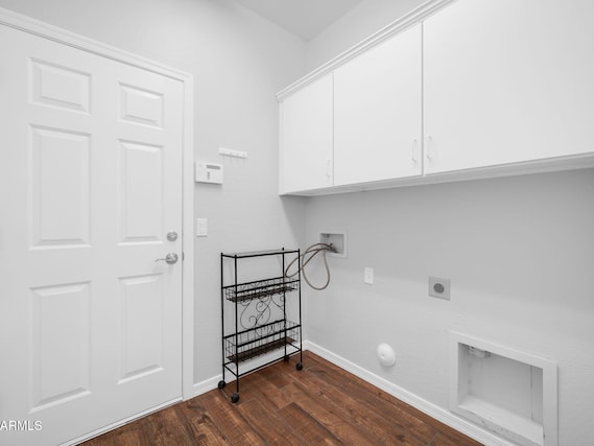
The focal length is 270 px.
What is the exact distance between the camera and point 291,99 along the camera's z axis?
2100mm

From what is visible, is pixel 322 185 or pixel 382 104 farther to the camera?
pixel 322 185

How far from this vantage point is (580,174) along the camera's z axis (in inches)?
43.9

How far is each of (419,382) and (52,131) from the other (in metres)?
2.41

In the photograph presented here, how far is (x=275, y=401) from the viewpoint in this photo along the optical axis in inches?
67.3

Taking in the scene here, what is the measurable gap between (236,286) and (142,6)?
176 centimetres

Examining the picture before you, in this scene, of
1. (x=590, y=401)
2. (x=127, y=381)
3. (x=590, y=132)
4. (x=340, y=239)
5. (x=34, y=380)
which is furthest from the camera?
(x=340, y=239)

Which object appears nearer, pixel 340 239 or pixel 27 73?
pixel 27 73

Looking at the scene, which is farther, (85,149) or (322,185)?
(322,185)

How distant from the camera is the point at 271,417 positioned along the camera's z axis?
1.57 m

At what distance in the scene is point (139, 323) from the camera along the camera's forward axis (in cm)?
160

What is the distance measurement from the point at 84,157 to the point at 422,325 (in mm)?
2097

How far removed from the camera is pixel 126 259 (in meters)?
1.55

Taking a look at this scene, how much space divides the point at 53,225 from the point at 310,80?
173cm

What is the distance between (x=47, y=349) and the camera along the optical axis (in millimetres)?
1351

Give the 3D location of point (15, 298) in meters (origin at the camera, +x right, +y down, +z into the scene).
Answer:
(-1.30, 0.35, 1.28)

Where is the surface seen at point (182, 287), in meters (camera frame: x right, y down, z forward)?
(-0.73, 0.41, 1.75)

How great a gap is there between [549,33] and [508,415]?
5.56 feet

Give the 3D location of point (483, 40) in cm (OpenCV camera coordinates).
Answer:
(76, -74, 111)

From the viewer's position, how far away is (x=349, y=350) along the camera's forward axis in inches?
82.1

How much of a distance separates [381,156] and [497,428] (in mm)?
1476

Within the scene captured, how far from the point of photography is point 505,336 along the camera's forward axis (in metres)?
1.33

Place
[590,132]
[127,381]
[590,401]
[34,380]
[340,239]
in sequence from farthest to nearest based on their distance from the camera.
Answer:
1. [340,239]
2. [127,381]
3. [34,380]
4. [590,401]
5. [590,132]
